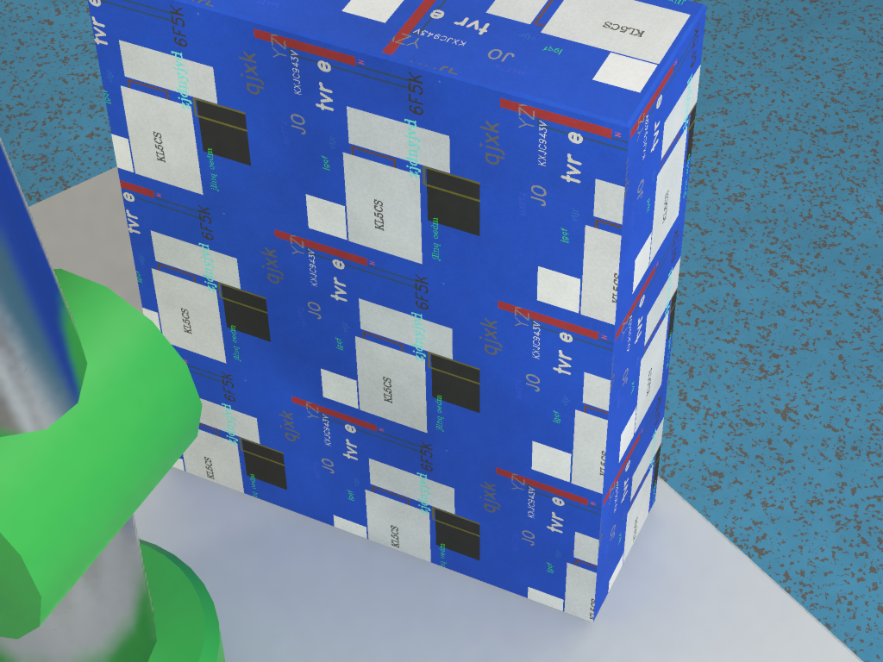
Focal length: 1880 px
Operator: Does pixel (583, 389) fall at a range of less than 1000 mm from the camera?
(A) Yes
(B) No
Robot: (A) Yes
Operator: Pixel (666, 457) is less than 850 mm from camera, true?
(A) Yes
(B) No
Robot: (B) No
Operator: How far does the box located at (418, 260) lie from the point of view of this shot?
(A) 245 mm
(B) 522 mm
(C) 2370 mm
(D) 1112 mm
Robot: (B) 522 mm
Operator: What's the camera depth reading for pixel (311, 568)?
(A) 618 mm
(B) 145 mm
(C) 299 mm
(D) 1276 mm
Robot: (A) 618 mm
